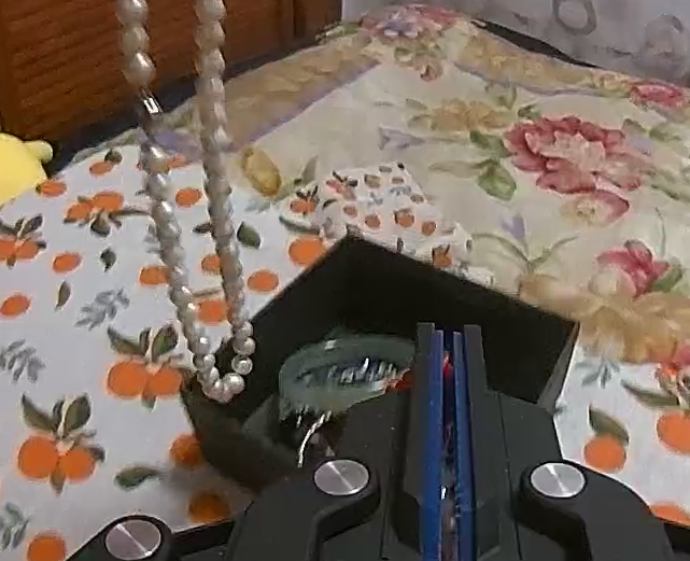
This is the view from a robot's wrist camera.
straight-line distance the surface at 367,299 to the surface at 669,262:
656 millimetres
more distant: the surface at 535,332 or the surface at 334,559:
The surface at 535,332
the surface at 139,477 depth estimate:
300 millimetres
the surface at 329,89 depth from viewpoint:
1163 millimetres
depth of the surface at 20,166:
738 millimetres
the surface at 334,559 ↔ the surface at 20,166 distance:
790 millimetres
the surface at 535,332 → the surface at 139,477 length:
201 millimetres
the surface at 367,299 distance to camera:
352 millimetres
